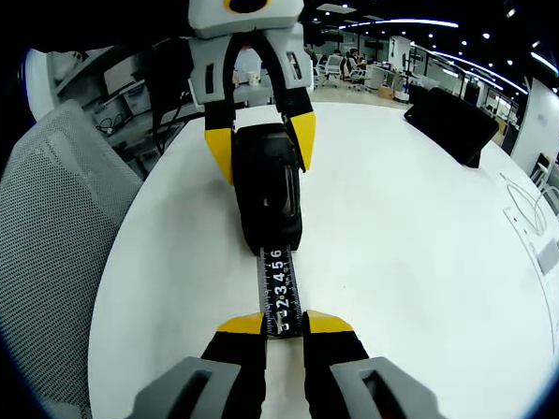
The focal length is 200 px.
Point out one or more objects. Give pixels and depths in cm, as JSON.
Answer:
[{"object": "case", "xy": [267, 182], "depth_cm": 12.3}, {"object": "blade", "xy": [277, 287], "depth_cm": 12.6}]

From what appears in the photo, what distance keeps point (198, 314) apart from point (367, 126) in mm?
410

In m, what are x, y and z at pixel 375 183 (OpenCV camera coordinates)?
(0.114, -0.032, 0.218)

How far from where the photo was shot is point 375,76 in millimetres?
3667

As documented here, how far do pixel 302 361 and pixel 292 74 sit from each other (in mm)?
203

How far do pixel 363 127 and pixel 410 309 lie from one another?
0.340 metres

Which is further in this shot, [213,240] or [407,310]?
[213,240]

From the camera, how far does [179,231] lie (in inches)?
7.19

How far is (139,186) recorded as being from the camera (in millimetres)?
257

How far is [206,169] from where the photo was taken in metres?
0.261

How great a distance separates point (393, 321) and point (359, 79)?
5.489 metres

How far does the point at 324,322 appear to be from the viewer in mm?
86

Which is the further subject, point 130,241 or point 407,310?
point 130,241

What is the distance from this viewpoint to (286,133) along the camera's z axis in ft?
0.426

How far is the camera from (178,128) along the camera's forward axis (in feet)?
4.215

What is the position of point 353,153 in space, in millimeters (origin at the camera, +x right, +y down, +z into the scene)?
(107, -82, 269)

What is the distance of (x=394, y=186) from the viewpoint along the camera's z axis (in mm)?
214

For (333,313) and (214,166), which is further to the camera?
(214,166)
